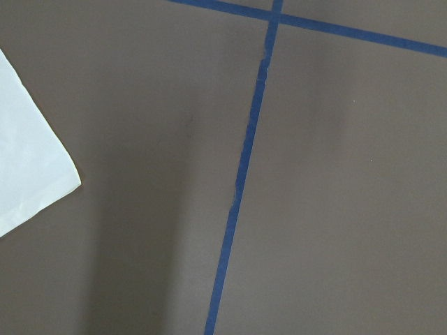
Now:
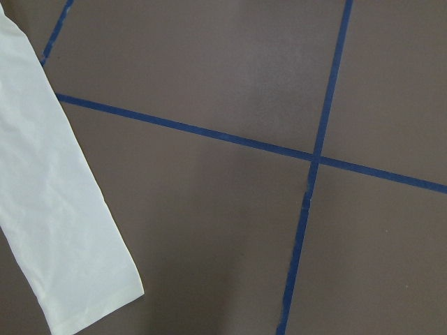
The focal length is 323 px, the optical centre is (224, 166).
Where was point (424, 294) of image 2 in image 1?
[389, 168]
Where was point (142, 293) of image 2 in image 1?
[80, 183]
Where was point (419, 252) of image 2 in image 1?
[388, 124]
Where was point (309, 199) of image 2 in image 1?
[266, 69]
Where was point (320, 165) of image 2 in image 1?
[279, 25]
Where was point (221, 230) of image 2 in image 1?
[164, 110]
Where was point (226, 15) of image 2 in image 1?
out of view
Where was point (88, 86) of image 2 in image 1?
out of view
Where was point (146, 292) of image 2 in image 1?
[85, 181]
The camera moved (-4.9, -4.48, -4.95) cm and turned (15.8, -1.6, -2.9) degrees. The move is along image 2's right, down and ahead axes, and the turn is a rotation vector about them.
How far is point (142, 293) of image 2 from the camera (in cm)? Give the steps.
In image 1: (80, 183)
Lens distortion: small
With the camera's turn undone = (80, 183) rotated by (-15.8, 1.6, 2.9) degrees = (81, 268)
Shift in x = 81 - 142 = -61 px
Pixels from centre = 81 - 224 = -143 px
Depth = (focal length * move right - pixels from centre * move ahead) / shift = (323 * (-4.9) - (-143) * (-4.95)) / (-61) = (-1582.7 - 707.85) / (-61) = -2290.55 / (-61) = 37.6 cm
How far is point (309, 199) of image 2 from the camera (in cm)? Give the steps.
In image 1: (266, 69)
Lens distortion: small
With the camera's turn undone = (266, 69) rotated by (-15.8, 1.6, 2.9) degrees = (276, 163)
Shift in y = 163 - 199 = -36 px
Pixels from centre = 163 - 166 = -3 px
Depth = (focal length * move down - pixels from centre * move ahead) / shift = (323 * (-4.48) - (-3) * (-4.95)) / (-36) = (-1447.04 - 14.85) / (-36) = -1461.89 / (-36) = 40.6 cm
